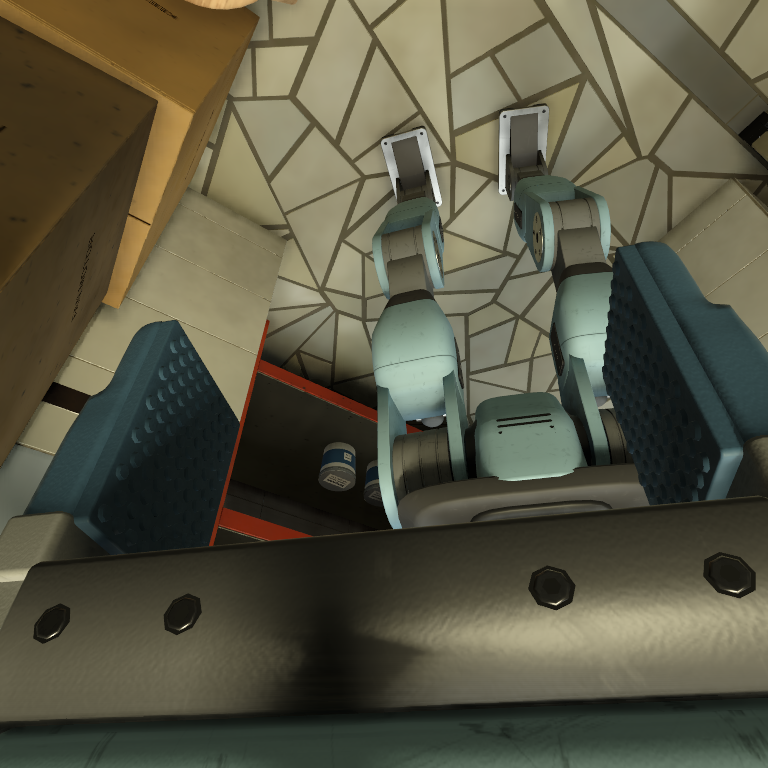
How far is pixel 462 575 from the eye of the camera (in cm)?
6.2

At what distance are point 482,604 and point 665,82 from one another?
1657mm

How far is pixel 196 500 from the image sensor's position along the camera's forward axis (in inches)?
4.81

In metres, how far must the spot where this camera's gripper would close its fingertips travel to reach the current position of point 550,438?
0.64

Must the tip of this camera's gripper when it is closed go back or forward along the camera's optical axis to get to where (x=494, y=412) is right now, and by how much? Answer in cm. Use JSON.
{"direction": "forward", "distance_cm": 66.6}

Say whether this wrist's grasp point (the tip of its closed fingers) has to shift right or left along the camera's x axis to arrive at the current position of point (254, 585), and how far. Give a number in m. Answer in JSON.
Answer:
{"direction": "left", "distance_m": 0.019}

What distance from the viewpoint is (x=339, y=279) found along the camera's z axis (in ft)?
5.88

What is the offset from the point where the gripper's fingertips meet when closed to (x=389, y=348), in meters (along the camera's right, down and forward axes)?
(0.005, -0.049, 0.755)

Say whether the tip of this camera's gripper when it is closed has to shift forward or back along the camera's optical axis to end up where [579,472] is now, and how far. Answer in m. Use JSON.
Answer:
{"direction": "forward", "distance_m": 0.548}

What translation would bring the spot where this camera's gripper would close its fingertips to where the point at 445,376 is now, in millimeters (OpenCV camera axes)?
(94, -3, 740)

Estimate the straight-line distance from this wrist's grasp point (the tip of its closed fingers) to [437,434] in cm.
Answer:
70.4

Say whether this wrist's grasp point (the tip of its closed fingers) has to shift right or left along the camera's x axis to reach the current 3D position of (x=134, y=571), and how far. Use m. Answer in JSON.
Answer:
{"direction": "left", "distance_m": 0.036}

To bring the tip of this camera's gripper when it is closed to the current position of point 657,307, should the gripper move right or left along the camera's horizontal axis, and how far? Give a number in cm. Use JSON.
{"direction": "right", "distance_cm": 4.4}

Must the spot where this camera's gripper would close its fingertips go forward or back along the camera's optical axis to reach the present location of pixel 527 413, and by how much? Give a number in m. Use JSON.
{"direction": "forward", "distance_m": 0.637}

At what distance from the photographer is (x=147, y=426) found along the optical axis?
10.8cm

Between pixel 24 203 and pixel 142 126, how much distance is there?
0.29 meters

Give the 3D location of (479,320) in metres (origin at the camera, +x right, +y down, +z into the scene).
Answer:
(0.330, -0.220, 1.906)

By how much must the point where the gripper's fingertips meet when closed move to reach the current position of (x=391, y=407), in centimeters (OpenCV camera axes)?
(0.9, 4.6, 75.3)

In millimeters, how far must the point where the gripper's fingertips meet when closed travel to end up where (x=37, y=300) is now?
657

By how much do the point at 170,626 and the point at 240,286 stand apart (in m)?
1.45
